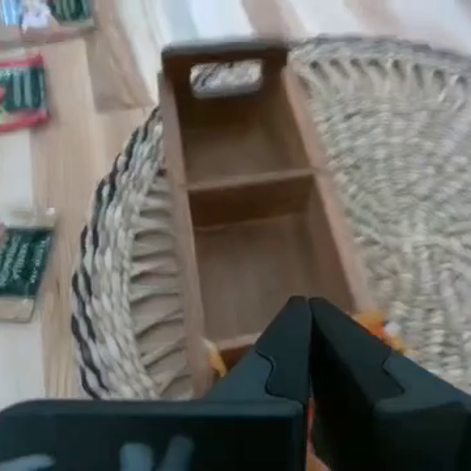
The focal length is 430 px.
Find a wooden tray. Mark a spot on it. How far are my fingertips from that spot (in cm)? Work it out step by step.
Where the fingertips would meet: at (307, 310), depth ≈ 10.9 cm
Wooden tray: at (267, 250), depth ≈ 23.4 cm
Ahead = object depth - fingertip depth = 23.4 - 10.9 = 12.5 cm
Right of the fingertips ≈ -1.0 cm
Down from the fingertips ≈ -1.2 cm
Distance = √(ahead² + right² + down²) = √(12.5² + (-1.0)² + (-1.2)²) = 12.6 cm
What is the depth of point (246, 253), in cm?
23.3
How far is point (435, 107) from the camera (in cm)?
30.9
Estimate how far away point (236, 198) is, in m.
0.22
